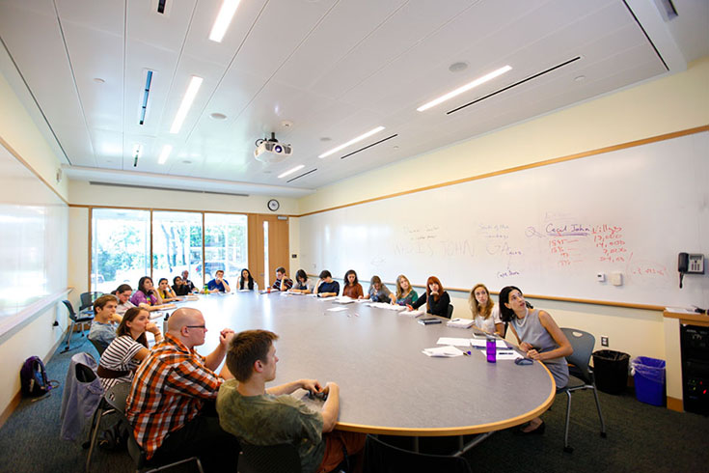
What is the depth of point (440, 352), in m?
2.369
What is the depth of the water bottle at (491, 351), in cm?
215.6
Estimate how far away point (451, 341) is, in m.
2.639
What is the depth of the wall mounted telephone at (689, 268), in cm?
302.0
